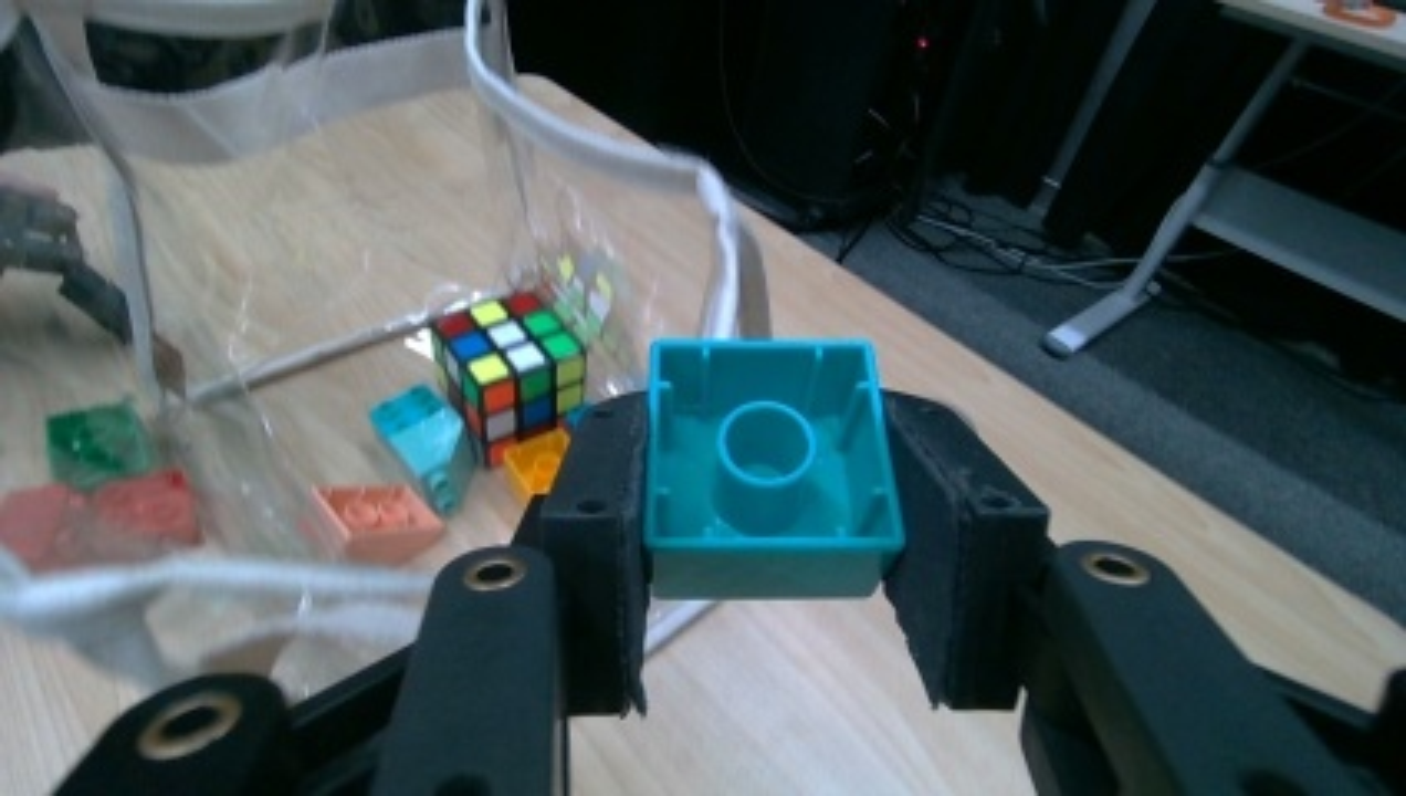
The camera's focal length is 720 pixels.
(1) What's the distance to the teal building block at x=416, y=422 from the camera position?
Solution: 34.1 cm
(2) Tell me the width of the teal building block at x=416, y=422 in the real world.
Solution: 3.0 cm
